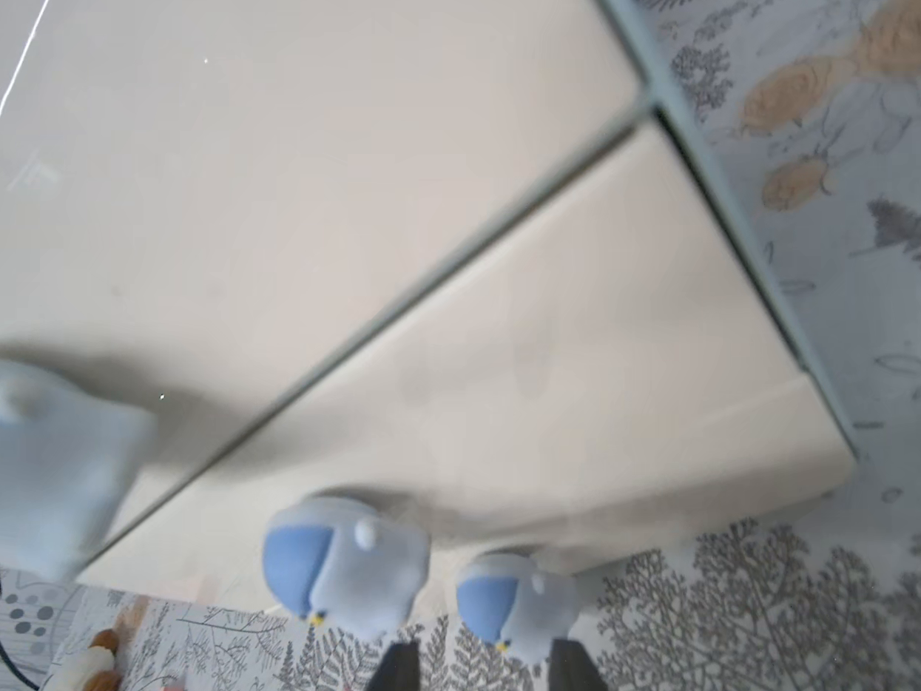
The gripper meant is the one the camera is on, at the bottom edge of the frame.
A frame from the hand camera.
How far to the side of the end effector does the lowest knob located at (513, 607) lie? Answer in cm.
Compared with the fingertips, the lowest knob located at (513, 607) sits off to the side by 0.7 centimetres to the right.
